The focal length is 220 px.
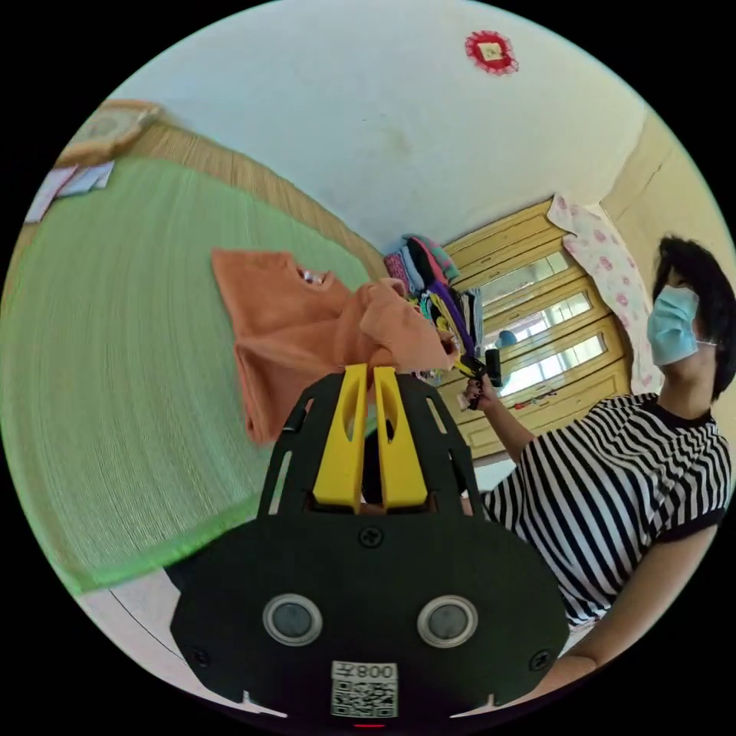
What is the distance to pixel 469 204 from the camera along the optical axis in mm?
1328

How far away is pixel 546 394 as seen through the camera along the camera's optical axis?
170.1cm

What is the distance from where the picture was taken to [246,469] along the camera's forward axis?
0.931 ft

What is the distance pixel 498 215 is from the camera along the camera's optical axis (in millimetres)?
1562

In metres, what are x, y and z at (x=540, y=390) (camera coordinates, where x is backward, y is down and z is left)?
(-1.728, 0.152, -1.674)

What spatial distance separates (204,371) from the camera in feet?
0.927

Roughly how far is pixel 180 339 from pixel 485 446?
2468 mm

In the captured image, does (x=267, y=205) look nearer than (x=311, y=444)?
No

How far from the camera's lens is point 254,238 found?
0.469 meters

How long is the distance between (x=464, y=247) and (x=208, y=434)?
2365 millimetres

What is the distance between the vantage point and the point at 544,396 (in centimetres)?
171.0

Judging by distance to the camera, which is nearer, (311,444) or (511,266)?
(311,444)

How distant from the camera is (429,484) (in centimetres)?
6.5

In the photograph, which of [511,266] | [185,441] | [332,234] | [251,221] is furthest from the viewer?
[511,266]

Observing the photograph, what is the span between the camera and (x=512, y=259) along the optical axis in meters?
1.611

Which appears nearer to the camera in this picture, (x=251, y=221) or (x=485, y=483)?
(x=251, y=221)

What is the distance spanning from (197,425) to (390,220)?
5.449 ft

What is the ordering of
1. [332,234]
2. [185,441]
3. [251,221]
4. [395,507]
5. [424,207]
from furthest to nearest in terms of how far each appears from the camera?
1. [424,207]
2. [332,234]
3. [251,221]
4. [185,441]
5. [395,507]

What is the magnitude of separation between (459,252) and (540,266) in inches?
32.18

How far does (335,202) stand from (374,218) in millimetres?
353

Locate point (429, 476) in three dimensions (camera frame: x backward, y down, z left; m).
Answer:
(-0.067, 0.035, -0.020)

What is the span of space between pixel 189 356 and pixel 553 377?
8.195 ft

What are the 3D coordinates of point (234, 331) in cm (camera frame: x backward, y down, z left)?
(-35.4, -8.2, 25.7)
